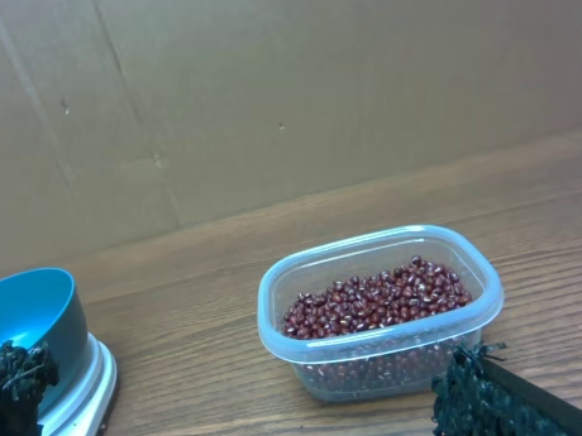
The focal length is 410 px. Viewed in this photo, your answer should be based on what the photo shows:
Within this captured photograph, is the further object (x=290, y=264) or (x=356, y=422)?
(x=290, y=264)

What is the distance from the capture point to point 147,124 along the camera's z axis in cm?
57.9

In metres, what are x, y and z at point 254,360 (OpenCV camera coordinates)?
(-0.032, 0.124, 0.354)

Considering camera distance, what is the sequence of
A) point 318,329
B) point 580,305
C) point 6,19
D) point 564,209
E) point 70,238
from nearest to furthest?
point 318,329 < point 580,305 < point 564,209 < point 6,19 < point 70,238

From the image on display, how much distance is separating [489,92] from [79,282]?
63.6 centimetres

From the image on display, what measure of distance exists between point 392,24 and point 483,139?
0.701ft

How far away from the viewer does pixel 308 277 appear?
0.351 m

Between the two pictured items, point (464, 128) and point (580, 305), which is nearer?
point (580, 305)

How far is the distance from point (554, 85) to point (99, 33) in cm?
62.1

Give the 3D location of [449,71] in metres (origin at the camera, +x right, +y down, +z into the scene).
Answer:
(0.212, -0.198, 0.577)

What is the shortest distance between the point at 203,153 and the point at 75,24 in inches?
9.47

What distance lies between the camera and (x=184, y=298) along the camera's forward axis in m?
0.464

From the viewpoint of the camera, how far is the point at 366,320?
0.307m

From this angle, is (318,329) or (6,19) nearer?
(318,329)

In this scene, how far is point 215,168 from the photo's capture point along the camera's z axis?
2.009 ft

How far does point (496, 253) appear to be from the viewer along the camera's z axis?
0.408m

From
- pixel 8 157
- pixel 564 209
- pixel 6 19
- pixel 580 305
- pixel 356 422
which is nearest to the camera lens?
pixel 356 422

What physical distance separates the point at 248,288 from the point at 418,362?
0.224 meters

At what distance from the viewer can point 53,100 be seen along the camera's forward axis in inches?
21.83

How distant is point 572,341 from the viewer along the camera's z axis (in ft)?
0.995

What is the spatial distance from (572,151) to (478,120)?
0.386ft

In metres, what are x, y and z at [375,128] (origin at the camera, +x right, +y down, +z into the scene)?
(0.118, -0.129, 0.604)

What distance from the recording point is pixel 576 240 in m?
0.397
